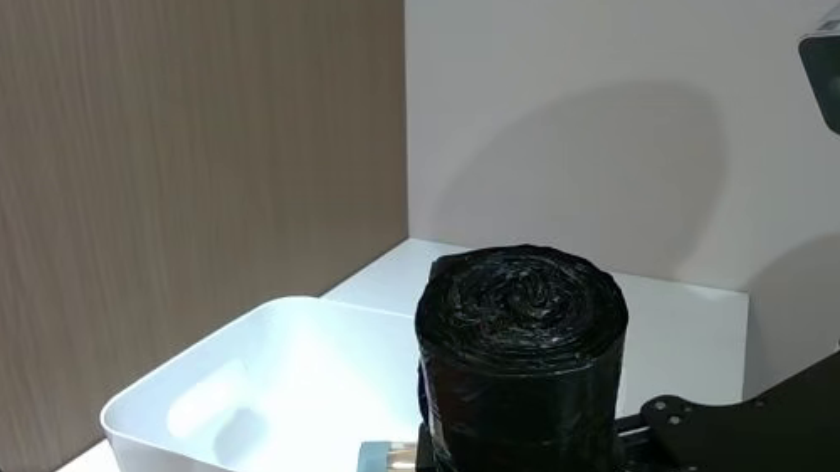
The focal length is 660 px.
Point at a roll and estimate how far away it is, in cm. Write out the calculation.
Position in the image: (519, 326)
Edge pixels: (427, 415), (613, 404)
Size in pixels = sqrt((613 - 427)^2 + (415 - 404)^2) = 186 px
True size ≈ 4.1 cm
Distance = focal length * true size / size in pixels = 660 * 4.1 / 186 = 14.5 cm
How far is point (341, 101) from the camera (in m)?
0.81
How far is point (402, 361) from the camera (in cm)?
53.5
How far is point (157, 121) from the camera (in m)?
0.56
